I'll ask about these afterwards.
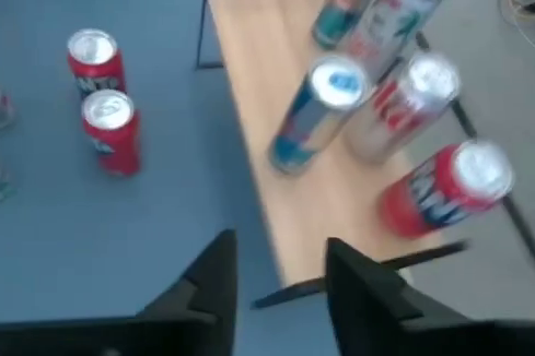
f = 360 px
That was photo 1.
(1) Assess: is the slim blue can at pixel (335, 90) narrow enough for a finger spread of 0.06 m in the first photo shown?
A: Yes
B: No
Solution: A
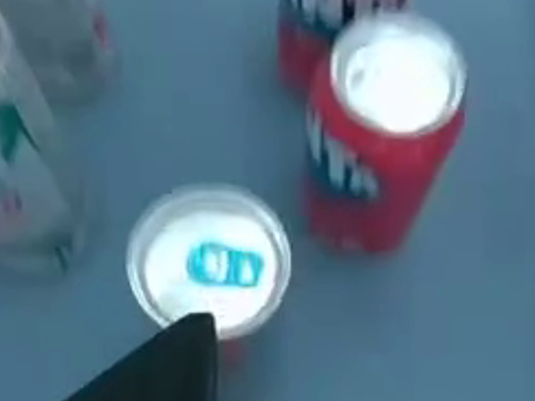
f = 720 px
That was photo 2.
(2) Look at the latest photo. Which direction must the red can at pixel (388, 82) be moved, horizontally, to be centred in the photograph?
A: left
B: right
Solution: A
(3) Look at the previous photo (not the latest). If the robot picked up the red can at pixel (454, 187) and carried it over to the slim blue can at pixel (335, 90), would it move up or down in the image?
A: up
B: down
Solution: A
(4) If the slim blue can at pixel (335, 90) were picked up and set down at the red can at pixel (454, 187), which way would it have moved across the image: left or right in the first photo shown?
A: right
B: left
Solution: A
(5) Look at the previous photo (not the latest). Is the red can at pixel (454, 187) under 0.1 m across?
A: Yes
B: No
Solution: A
